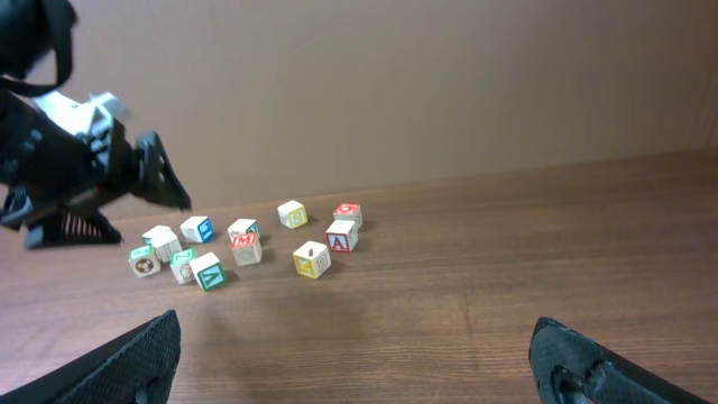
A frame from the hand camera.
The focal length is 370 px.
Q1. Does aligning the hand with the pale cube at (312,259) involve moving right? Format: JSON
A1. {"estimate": false}

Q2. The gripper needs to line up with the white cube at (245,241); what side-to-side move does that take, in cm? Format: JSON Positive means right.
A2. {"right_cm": -14.4}

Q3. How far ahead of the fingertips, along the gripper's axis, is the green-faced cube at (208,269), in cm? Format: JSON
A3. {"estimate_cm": 28.4}

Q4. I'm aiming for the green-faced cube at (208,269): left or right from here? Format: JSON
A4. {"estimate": "left"}

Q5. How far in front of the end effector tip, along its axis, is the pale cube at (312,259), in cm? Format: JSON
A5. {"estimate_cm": 27.6}

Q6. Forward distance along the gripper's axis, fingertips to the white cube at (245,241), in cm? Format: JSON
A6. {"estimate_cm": 33.1}

